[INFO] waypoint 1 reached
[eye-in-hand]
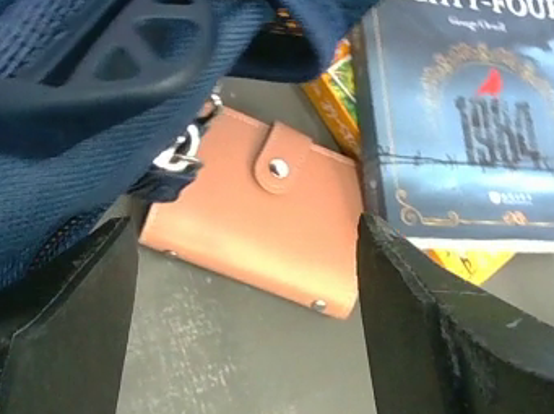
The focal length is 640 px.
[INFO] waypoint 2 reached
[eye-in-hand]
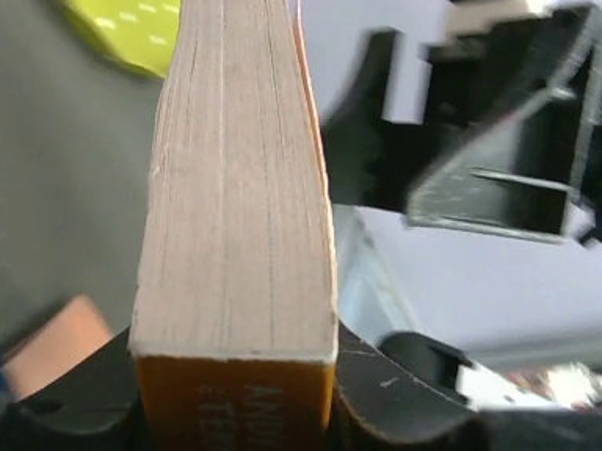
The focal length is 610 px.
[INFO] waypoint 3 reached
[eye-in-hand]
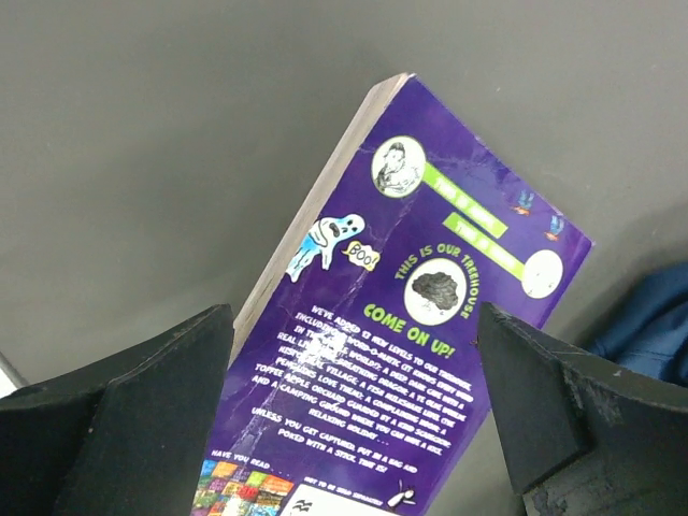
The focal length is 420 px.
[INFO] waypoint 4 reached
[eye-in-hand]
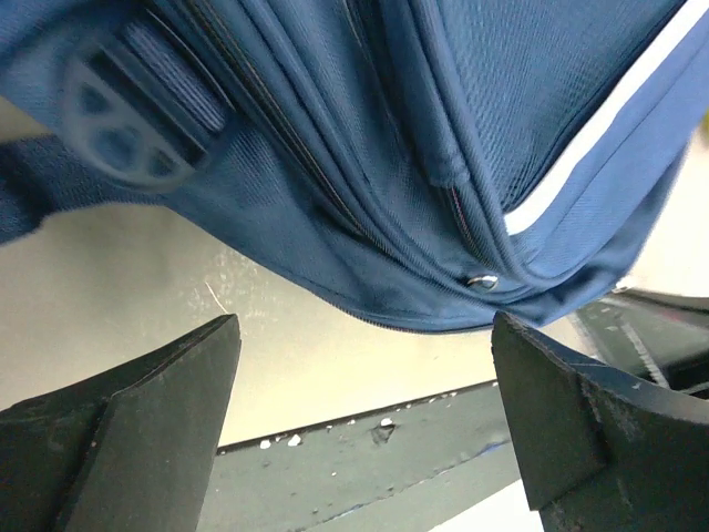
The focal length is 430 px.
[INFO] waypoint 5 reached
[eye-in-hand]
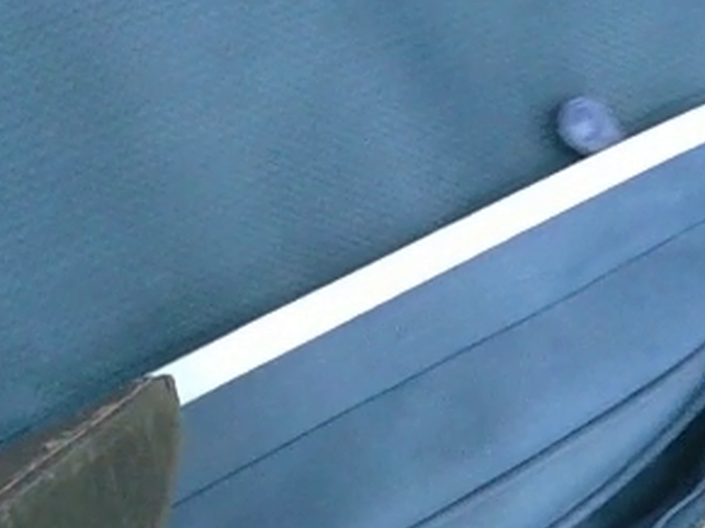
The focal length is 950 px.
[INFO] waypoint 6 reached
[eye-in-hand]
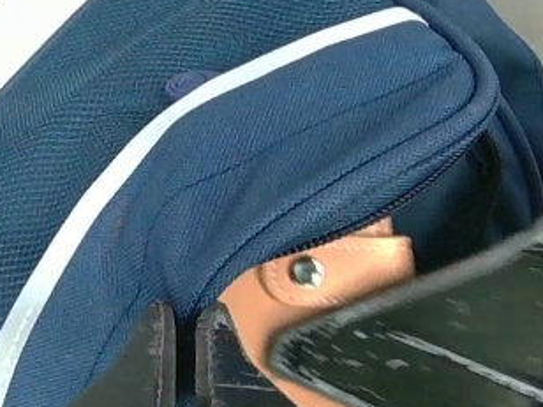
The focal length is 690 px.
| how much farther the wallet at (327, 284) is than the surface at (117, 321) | 3.4 centimeters |
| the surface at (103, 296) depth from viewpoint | 17.9 centimeters |
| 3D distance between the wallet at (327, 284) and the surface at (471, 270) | 4.3 centimeters |
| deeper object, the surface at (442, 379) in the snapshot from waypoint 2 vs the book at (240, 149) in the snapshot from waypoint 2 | the surface at (442, 379) in the snapshot from waypoint 2 |
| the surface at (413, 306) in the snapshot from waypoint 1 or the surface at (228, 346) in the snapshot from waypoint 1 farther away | the surface at (228, 346) in the snapshot from waypoint 1 |
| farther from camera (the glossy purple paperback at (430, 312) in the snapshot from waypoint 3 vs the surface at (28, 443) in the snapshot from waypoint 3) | the glossy purple paperback at (430, 312) in the snapshot from waypoint 3 |
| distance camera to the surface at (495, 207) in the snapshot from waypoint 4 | 12.1 centimeters |
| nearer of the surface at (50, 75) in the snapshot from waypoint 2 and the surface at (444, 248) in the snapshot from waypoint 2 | the surface at (50, 75) in the snapshot from waypoint 2 |
